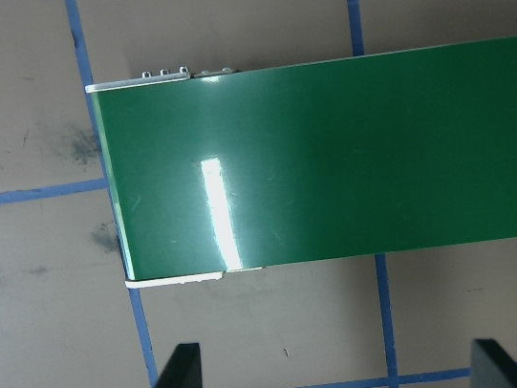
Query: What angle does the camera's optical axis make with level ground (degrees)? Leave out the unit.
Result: 77
